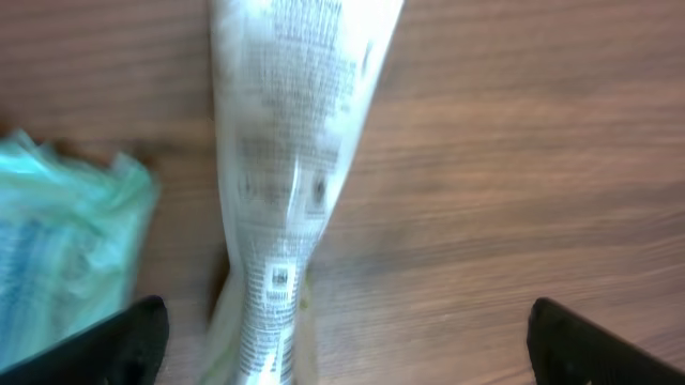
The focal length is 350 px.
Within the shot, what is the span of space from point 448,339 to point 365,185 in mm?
108

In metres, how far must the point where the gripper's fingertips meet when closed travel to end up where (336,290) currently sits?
0.082

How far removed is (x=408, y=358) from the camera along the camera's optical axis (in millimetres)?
198

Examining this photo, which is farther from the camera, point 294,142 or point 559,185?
point 559,185

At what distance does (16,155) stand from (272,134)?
0.323 feet

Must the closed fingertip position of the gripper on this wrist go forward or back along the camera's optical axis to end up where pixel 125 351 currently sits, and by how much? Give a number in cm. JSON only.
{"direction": "back", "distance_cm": 1.7}

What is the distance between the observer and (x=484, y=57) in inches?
6.21

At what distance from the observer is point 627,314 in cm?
22.4

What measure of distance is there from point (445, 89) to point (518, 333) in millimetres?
154

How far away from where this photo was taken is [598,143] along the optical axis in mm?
183

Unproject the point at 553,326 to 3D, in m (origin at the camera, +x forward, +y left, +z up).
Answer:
(0.079, -0.048, -0.030)

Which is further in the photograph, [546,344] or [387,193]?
[387,193]

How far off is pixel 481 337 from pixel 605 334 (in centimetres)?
15.0

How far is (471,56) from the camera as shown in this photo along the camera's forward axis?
0.156 m

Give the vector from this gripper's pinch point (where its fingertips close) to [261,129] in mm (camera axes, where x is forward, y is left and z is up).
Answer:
(20, 26, 55)

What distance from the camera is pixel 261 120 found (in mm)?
115

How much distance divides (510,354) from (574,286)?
5.7 centimetres

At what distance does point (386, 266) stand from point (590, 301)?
5.48 inches

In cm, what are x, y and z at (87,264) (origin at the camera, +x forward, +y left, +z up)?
(13.9, 10.4, -2.9)

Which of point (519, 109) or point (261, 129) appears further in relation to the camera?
point (519, 109)

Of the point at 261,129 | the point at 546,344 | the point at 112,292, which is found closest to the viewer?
the point at 546,344

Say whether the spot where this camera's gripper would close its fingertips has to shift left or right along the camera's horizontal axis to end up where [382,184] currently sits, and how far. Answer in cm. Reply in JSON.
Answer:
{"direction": "right", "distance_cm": 1.9}

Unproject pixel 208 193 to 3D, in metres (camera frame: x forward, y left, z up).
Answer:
(0.150, 0.059, 0.000)

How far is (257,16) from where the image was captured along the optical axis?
113 mm

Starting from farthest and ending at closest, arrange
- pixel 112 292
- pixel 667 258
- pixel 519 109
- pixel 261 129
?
pixel 667 258, pixel 519 109, pixel 112 292, pixel 261 129

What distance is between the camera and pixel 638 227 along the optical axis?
0.205 meters

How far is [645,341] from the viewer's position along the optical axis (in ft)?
0.770
